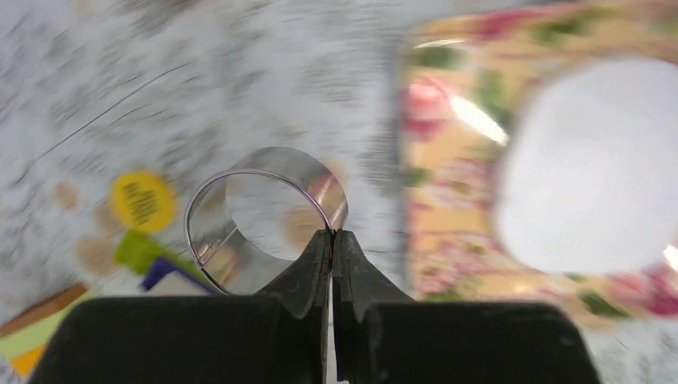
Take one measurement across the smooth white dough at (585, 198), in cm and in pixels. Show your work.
Physical span: about 14.5 cm
Opposite edges: (585, 67), (585, 273)
Apparent span = 273 - 67 = 206 px
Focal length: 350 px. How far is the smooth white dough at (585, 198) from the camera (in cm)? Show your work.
Depth = focal length * physical span / apparent span = 350 * 14.5 / 206 = 24.6 cm
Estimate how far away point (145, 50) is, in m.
0.233
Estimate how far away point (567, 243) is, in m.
0.242
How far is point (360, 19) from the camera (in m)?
0.218
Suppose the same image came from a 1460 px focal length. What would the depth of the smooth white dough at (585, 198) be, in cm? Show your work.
Depth = focal length * physical span / apparent span = 1460 * 14.5 / 206 = 102.8 cm
